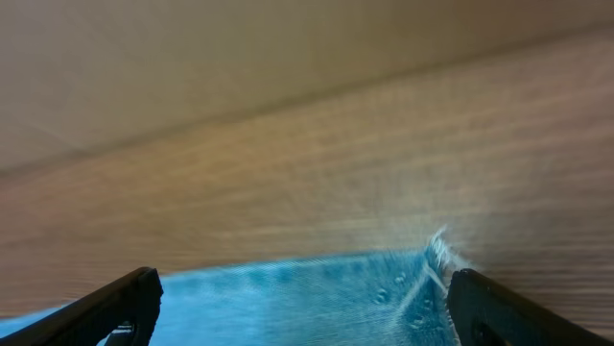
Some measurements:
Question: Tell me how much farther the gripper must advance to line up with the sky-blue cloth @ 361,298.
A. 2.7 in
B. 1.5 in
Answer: B. 1.5 in

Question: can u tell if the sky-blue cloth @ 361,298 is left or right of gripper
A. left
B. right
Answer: B. right

